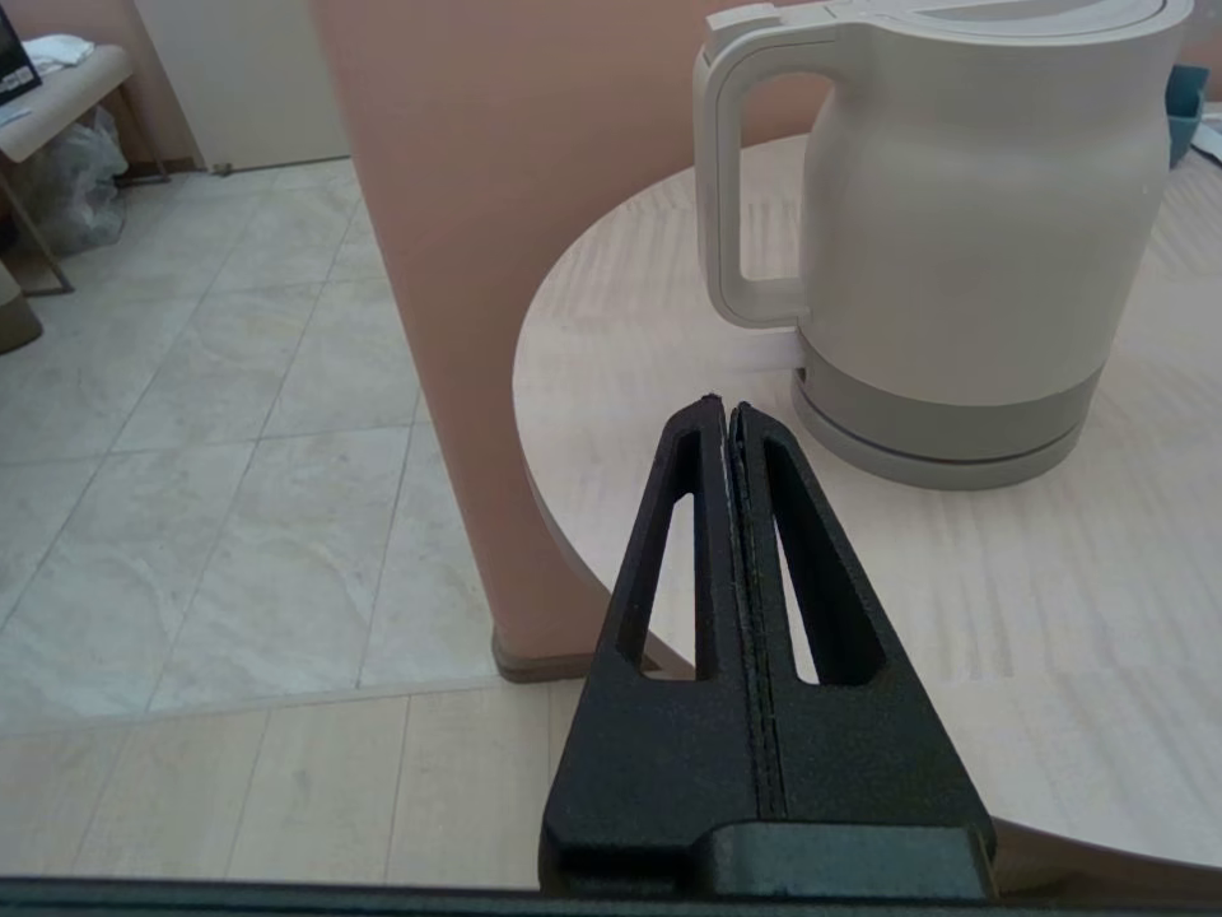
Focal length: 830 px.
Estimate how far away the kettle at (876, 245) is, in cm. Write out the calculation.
Real size ~ 17.8 cm
Edges: (698, 245), (1146, 245)
Size in pixels = 1146 - 698 = 448 px
Depth = focal length * real size / size in pixels = 830 * 17.8 / 448 = 33.0 cm
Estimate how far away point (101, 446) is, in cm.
165.5
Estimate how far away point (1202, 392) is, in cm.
44.2
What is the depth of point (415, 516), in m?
1.459
